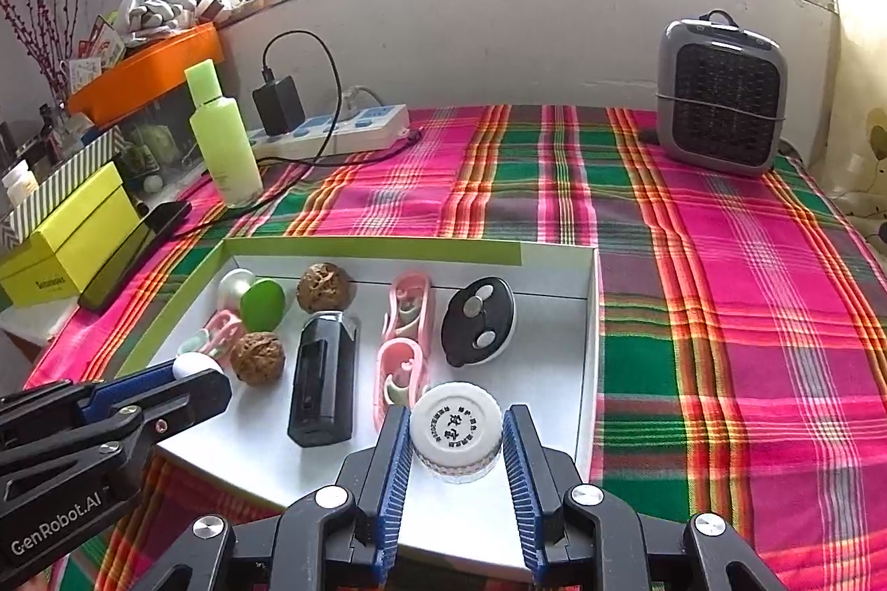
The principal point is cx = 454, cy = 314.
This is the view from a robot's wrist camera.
Q1. Please state where the dark phone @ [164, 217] is relative to the camera as three numbers (x, y, z) in millimetres, using axes x right, y down, z forward.
A1. (-315, -107, 361)

Q2. Camera-frame coordinates of the bottle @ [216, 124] (x right, y down, z forward), in millimetres?
A2. (-220, -178, 308)

